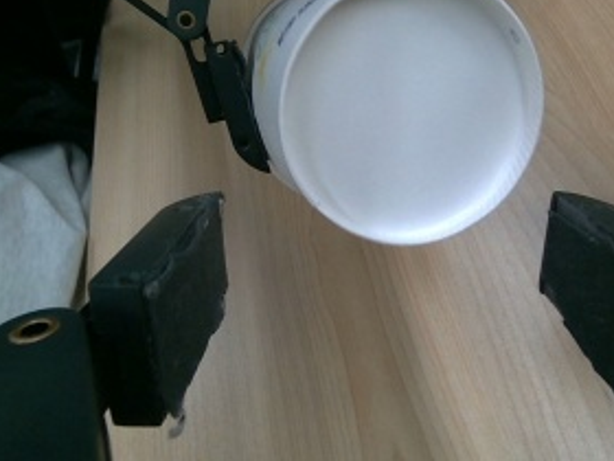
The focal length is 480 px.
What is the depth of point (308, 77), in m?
0.107
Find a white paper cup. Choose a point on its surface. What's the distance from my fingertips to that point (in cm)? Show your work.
Where the fingertips would meet: pixel (383, 224), depth ≈ 11.2 cm
White paper cup: pixel (395, 66), depth ≈ 10.9 cm
Ahead = object depth - fingertip depth = 10.9 - 11.2 = -0.3 cm
Right of the fingertips ≈ 0.3 cm
Down from the fingertips ≈ -3.6 cm
Total distance = sqrt(ahead^2 + right^2 + down^2) = sqrt((-0.3)^2 + 0.3^2 + (-3.6)^2) = 3.6 cm
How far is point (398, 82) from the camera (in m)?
0.111
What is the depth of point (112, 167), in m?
0.275
